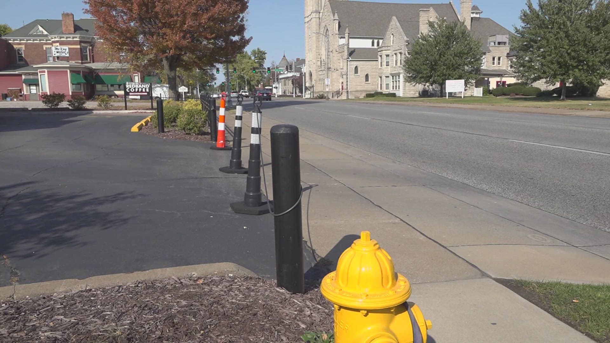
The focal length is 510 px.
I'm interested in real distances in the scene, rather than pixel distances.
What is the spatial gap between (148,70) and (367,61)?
49155 mm

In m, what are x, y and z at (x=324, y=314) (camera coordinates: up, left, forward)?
(-0.94, -0.13, 3.36)

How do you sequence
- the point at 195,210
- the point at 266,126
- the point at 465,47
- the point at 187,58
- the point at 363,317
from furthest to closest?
the point at 465,47 → the point at 187,58 → the point at 266,126 → the point at 195,210 → the point at 363,317

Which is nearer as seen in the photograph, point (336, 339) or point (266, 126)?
point (336, 339)

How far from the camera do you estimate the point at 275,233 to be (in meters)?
3.61

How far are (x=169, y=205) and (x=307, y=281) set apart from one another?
2.92 metres

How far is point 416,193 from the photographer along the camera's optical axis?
295 inches

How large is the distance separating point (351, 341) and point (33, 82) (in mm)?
60133

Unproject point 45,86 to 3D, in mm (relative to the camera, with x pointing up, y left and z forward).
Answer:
(8654, 26415, 52031)

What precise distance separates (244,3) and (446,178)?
20.1 metres

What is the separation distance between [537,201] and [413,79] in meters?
47.9

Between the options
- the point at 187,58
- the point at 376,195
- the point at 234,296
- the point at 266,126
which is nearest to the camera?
the point at 234,296

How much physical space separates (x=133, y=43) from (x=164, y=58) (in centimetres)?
183

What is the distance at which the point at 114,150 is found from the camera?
36.6ft

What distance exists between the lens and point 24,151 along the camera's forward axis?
10.8 metres

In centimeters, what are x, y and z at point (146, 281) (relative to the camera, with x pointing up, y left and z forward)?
(-80, 115, 372)

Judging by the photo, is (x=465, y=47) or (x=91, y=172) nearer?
(x=91, y=172)

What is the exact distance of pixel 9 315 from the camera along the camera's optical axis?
312 centimetres

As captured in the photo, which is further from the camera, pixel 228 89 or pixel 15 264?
pixel 228 89

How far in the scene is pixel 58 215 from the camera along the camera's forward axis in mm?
5707

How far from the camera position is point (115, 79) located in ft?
181

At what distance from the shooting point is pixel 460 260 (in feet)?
14.9

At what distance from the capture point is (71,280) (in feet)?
12.0
